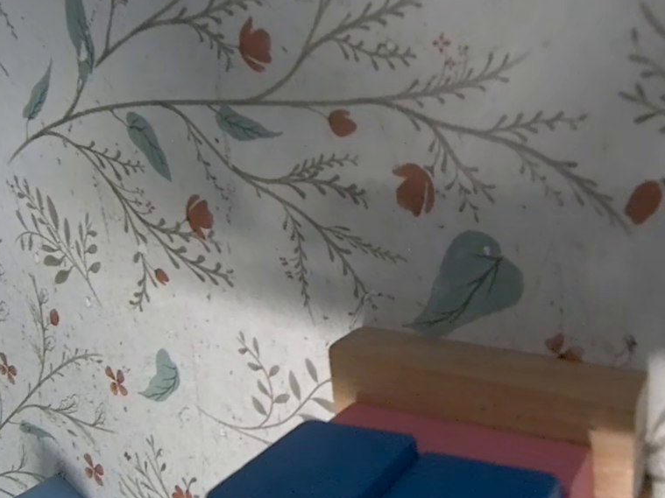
Q: Tell me how far into the scene point (67, 137) sits, measured from the camera.
a: 19.2 in b: 8.8 in
A: b
Q: Depth check: which is nearer the camera, point (549, 364) or point (534, 484)?
a: point (549, 364) b: point (534, 484)
A: b
Q: How much distance lies between point (457, 304) and point (67, 137), point to point?
a: 6.0 in b: 3.4 in
A: a
Q: Determine the distance from point (319, 58) to point (357, 473).
a: 1.8 in b: 3.6 in c: 7.1 in
A: b
Q: Determine whether point (407, 454) is positioned at a distance of less than 9 in from the camera.
a: Yes b: No
A: a
Q: I'd like to know which is nearer the camera: point (357, 473) or point (457, 304).
a: point (357, 473) b: point (457, 304)
A: a
Q: what is distance of point (319, 58) to the camera
a: 5.8 in b: 12.6 in
A: a
Q: How long would a straight line from point (407, 454) to point (549, 364) be?
a: 2.4 in b: 1.4 in
A: b
